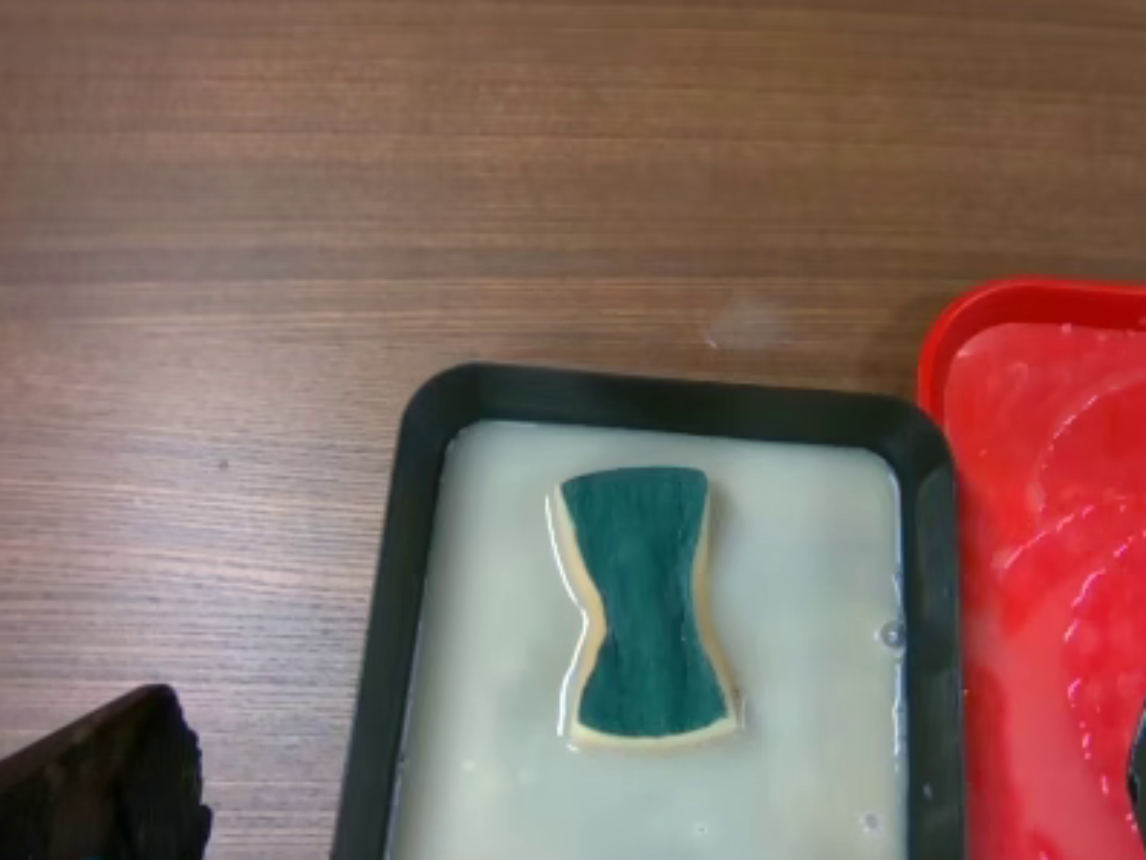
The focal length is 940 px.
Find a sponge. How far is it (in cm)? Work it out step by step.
Position in the image: (648, 699)
Edge pixels: (632, 468), (652, 747)
Apparent size = √((652 − 632)² + (747 − 468)²) = 280 px
Real size ≈ 9.0 cm
Distance = focal length × real size ÷ apparent size = 940 × 9.0 ÷ 280 = 30.2 cm
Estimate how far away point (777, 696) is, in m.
0.32
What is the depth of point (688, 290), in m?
0.38
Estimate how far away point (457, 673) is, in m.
0.32
